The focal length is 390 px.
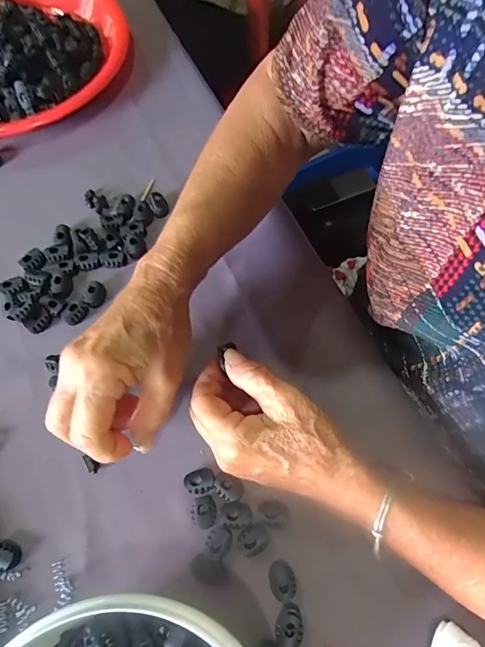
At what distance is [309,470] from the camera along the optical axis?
21.9 centimetres

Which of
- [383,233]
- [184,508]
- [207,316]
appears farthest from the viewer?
[207,316]

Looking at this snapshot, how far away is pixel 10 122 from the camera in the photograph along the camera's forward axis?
1.464 feet

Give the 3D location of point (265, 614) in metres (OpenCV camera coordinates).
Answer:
(0.015, 0.192, 0.219)

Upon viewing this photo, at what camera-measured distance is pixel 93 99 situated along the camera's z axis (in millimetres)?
473

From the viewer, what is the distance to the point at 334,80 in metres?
0.284

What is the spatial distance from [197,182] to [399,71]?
13.6cm

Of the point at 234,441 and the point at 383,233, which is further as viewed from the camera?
the point at 383,233

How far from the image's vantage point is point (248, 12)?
2.344 feet

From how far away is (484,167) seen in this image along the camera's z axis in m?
0.213

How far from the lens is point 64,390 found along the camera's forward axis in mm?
244

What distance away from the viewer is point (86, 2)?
1.708 feet

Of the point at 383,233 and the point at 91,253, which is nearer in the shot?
the point at 383,233

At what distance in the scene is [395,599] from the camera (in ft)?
0.721

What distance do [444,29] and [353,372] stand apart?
0.200 metres

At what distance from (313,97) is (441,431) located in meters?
0.248

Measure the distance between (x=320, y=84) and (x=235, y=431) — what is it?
225 mm

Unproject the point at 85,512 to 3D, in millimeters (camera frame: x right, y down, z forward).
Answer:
(-112, 140, 268)

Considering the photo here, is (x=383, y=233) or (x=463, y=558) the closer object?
(x=463, y=558)

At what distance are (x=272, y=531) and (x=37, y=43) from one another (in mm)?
527

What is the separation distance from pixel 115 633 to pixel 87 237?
309 mm

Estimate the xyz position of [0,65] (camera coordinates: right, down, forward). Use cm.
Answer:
(-23.0, -23.3, 47.2)

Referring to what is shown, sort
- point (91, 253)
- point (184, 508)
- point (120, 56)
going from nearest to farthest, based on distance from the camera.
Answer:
1. point (184, 508)
2. point (91, 253)
3. point (120, 56)
